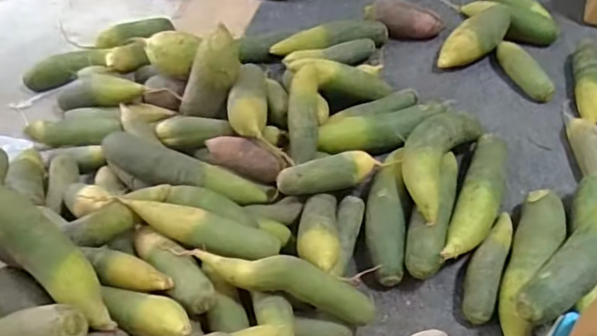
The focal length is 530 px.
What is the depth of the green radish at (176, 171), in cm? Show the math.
Edges: (103, 140), (266, 202)
True span ~ 27.6 cm
Span in pixels = sqrt((266 - 103)**2 + (202 - 140)**2) = 174 px
Depth = focal length * true span / span in pixels = 530 * 27.6 / 174 = 84.1 cm
